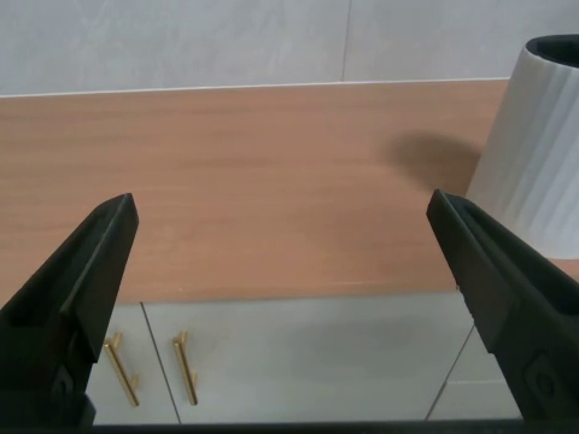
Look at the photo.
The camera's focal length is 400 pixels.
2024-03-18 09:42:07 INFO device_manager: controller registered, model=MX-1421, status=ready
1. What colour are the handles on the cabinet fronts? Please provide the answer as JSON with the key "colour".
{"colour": "gold"}
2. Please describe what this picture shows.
The picture shows two dark gripper fingers in front of a wooden countertop, with a pale ridged container at the right, pale cabinet fronts below and a light grey wall behind.
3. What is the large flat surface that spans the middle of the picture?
A wooden countertop
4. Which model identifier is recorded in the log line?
MX-1421
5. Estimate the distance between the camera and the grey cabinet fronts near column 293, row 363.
50.7 centimeters
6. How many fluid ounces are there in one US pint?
There are 16 US fluid ounces in one US pint.
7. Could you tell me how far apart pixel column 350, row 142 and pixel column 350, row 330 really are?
32.5 centimeters
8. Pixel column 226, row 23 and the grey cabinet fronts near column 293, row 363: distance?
65.8 centimeters
